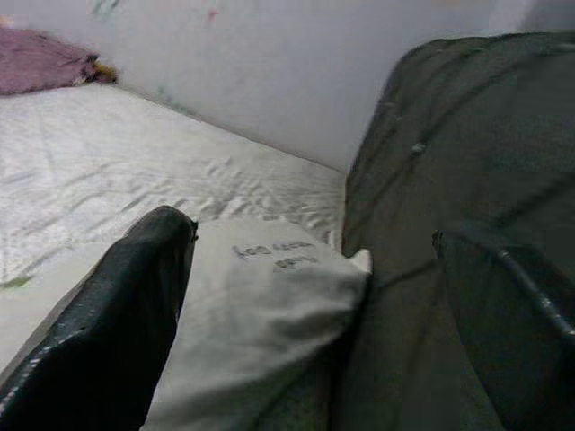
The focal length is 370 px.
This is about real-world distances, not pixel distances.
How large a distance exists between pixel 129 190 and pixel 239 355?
1.984 feet

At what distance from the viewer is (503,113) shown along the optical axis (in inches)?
14.88

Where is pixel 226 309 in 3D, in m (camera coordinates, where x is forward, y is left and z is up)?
(0.411, 0.069, -0.108)

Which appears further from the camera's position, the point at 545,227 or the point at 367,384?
the point at 367,384

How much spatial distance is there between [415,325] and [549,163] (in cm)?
18.4

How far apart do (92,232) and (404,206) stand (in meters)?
0.571

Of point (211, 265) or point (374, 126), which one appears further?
point (374, 126)

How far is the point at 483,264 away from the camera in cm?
8.0

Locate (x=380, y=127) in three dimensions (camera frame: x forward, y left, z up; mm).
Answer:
(1063, -266, 248)

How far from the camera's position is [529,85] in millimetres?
368

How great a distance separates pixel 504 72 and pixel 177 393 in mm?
502

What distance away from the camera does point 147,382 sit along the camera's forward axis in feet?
0.237

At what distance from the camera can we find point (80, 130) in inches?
41.04

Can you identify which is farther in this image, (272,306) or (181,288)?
(272,306)

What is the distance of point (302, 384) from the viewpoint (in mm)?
493

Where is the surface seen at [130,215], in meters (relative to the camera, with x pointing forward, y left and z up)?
(0.779, 0.337, -0.005)

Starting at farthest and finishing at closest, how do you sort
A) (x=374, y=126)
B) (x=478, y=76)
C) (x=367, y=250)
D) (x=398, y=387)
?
(x=374, y=126), (x=367, y=250), (x=478, y=76), (x=398, y=387)

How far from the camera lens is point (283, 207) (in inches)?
40.43

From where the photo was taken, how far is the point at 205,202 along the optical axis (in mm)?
923

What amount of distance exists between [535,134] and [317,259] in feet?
1.070

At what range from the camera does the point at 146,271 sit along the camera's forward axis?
2.66 inches

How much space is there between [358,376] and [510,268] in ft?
1.383

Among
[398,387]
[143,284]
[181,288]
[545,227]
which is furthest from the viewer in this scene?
[398,387]
